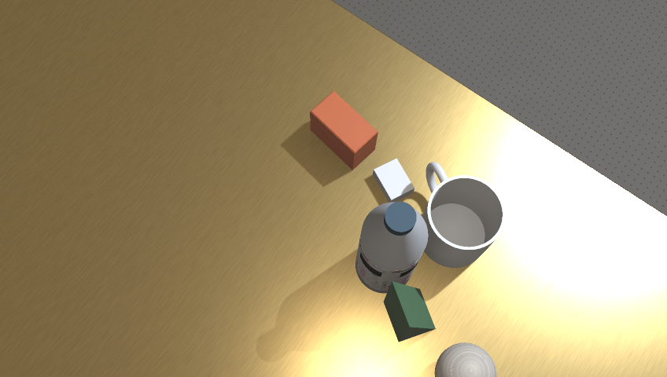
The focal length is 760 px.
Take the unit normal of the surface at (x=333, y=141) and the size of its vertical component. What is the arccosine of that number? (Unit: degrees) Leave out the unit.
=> 90
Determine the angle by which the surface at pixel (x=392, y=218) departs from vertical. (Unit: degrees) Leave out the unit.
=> 90
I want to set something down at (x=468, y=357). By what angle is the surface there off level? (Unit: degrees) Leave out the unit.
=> 26
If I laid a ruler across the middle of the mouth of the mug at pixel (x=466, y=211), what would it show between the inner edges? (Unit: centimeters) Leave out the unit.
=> 7.9
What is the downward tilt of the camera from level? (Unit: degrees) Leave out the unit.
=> 71
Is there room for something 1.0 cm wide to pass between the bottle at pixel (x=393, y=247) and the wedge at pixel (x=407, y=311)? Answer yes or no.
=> No.
